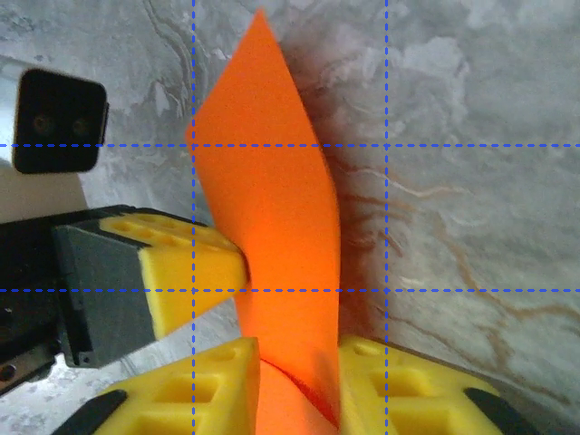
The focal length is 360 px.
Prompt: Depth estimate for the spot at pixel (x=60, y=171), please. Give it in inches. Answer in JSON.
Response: {"answer_in": 6.0}

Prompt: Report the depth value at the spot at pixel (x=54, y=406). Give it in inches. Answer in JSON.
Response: {"answer_in": 24.7}

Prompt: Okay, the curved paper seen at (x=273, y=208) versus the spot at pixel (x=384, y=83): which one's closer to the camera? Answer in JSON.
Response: {"answer": "spot at pixel (x=384, y=83)"}

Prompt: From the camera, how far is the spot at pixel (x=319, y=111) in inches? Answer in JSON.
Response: {"answer_in": 3.8}

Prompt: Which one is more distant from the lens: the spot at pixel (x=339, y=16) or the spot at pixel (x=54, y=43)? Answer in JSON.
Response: {"answer": "spot at pixel (x=54, y=43)"}

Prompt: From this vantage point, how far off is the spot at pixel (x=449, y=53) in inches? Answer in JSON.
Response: {"answer_in": 2.6}

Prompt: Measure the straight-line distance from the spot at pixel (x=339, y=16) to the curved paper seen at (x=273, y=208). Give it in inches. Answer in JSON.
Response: {"answer_in": 2.2}

